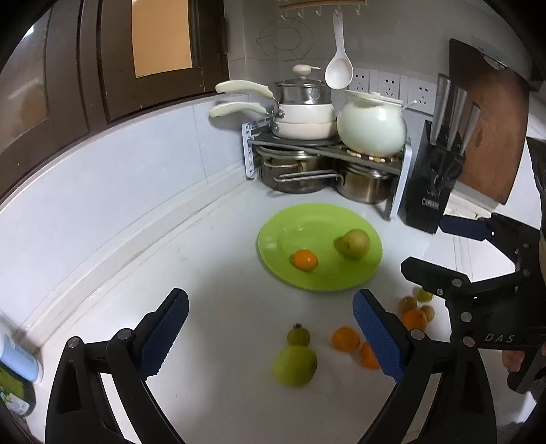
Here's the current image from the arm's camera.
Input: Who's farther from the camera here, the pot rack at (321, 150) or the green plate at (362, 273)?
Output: The pot rack.
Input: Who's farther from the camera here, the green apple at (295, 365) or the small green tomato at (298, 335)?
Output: The small green tomato.
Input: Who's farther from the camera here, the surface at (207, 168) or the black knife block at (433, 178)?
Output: The surface at (207, 168).
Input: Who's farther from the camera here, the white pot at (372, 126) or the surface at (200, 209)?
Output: The surface at (200, 209).
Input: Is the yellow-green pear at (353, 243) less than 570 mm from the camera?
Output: Yes.
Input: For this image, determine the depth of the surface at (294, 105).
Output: About 411 mm.
